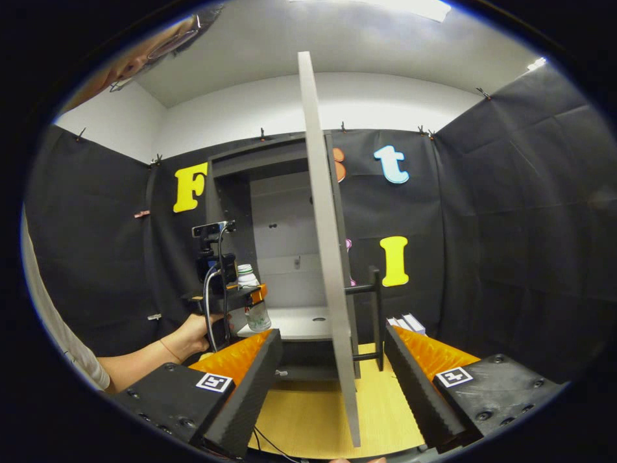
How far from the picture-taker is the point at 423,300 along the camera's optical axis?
954mm

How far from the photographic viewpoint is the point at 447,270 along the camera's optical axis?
92.9 centimetres

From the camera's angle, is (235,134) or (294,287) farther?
(235,134)

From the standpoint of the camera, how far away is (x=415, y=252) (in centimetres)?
97.9

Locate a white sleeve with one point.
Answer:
(58, 323)

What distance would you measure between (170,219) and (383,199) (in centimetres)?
110.0

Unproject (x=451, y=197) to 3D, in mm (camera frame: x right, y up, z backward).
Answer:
(746, 214, -903)

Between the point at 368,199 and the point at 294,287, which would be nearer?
the point at 294,287

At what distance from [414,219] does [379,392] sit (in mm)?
930

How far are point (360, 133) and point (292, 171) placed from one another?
0.59 metres

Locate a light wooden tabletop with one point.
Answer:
[308,420]

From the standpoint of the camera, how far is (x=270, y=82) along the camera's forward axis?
1.14m

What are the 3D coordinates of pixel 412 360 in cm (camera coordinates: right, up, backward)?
(5.3, -7.7, -8.0)

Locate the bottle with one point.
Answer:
(259, 319)

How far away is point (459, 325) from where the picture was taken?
2.523 feet

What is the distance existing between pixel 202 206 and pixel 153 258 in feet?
1.31

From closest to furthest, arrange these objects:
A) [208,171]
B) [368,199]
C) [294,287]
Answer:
[208,171] < [294,287] < [368,199]

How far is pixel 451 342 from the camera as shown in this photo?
0.78 m

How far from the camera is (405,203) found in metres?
1.00

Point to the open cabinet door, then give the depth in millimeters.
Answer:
(327, 244), 157 millimeters

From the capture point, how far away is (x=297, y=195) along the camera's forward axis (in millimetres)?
831
